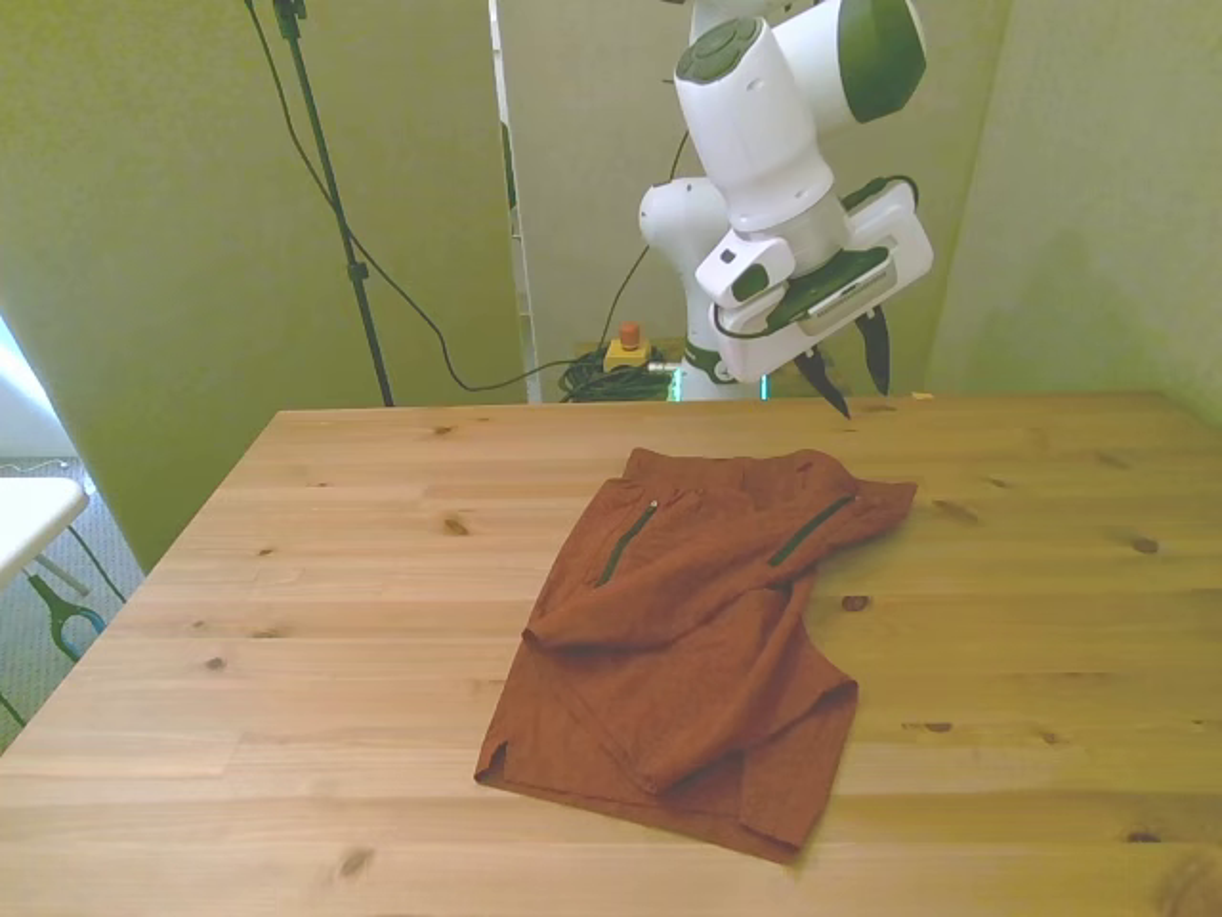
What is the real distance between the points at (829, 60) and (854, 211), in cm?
11.6
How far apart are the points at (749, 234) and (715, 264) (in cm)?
4.7
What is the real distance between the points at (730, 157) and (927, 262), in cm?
21.3
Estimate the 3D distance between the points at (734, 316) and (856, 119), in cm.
18.0
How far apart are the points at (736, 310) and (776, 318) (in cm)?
4.9
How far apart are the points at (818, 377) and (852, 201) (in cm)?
15.2
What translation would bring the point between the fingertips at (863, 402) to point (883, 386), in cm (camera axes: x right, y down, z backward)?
1.2, -1.3, 1.7
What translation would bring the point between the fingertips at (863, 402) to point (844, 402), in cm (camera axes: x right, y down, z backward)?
-2.4, 0.1, 1.9
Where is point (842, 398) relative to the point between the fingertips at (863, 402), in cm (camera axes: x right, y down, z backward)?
-2.7, -0.2, 2.1
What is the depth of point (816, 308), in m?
0.64
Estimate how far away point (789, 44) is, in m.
0.58
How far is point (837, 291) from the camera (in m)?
0.64
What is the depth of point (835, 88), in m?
0.58
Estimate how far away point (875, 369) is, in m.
0.70
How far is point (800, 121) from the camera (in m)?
0.54
